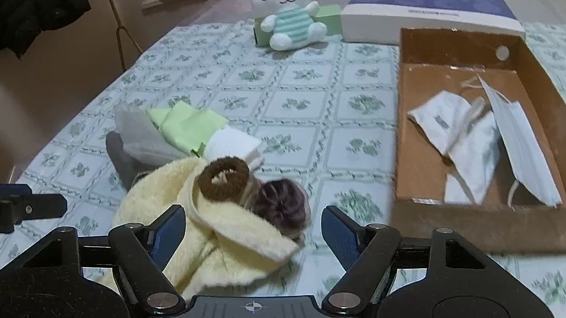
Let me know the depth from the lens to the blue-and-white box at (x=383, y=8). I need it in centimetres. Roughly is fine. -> Roughly 51 centimetres from the viewpoint.
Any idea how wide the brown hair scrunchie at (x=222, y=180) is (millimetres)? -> Looks like 47 millimetres.
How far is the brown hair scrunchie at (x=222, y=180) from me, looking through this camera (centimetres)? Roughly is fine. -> I'd say 29 centimetres.
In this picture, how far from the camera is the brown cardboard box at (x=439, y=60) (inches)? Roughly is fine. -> I'd say 17 inches.
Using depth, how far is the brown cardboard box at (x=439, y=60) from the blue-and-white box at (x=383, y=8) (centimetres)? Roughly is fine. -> Best guess: 16 centimetres.
